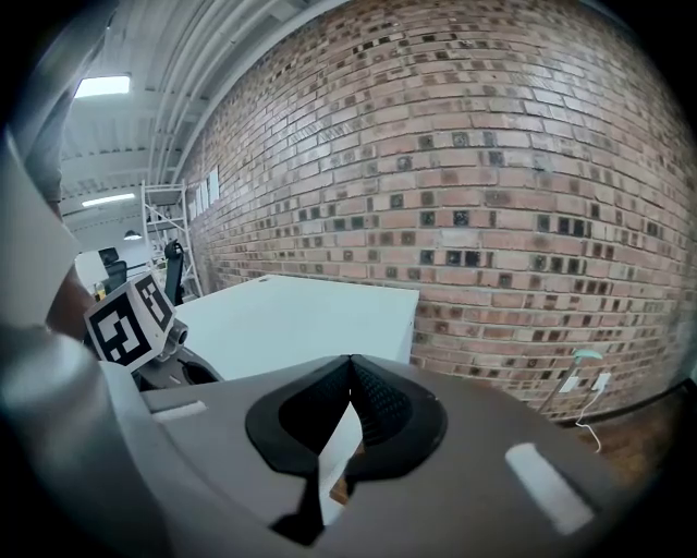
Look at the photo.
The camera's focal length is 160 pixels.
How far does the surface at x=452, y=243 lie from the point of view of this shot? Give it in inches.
17.5 inches
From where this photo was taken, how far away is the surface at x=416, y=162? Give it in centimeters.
42.6 centimeters
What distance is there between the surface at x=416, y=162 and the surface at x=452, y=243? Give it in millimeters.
269 millimeters
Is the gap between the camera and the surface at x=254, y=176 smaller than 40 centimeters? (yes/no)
no
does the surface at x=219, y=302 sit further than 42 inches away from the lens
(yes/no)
no
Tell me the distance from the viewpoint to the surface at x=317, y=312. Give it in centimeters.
43.1 centimeters
